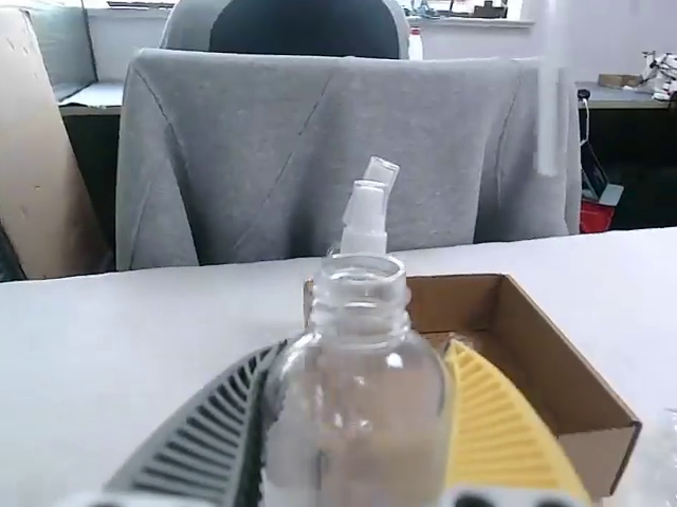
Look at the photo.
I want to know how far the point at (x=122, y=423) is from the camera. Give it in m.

It's 0.279m away.

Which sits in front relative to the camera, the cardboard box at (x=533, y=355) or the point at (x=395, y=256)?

The cardboard box at (x=533, y=355) is in front.

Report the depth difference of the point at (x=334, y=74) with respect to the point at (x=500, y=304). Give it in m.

It's 0.093m farther away.

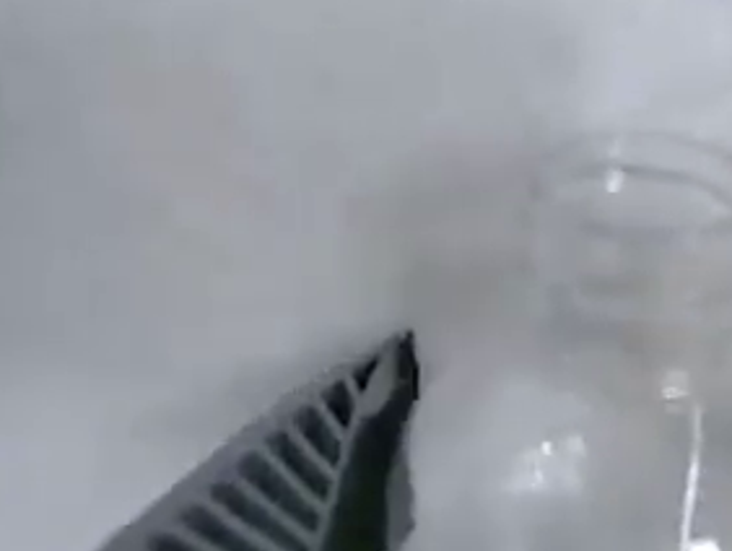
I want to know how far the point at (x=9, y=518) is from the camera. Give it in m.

It's 0.139m away.

